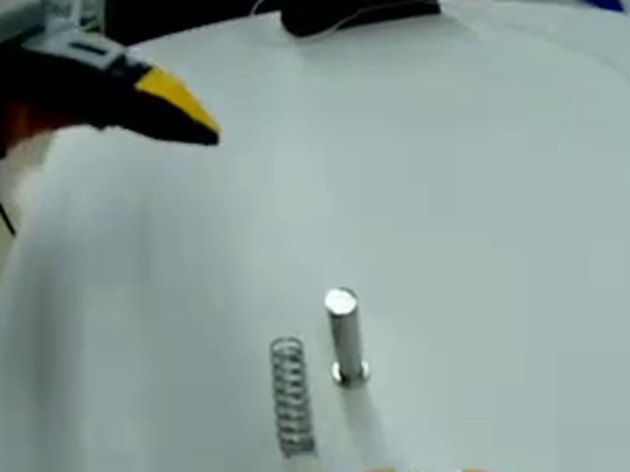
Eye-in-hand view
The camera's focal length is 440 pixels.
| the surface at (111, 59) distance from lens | 18 centimetres |
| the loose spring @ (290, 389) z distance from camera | 19 centimetres |
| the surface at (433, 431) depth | 17 centimetres |
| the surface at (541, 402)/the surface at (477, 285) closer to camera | The surface at (541, 402) |
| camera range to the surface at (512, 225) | 25 centimetres |
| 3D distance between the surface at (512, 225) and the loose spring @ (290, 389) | 17 centimetres |
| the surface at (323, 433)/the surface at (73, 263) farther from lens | The surface at (73, 263) |
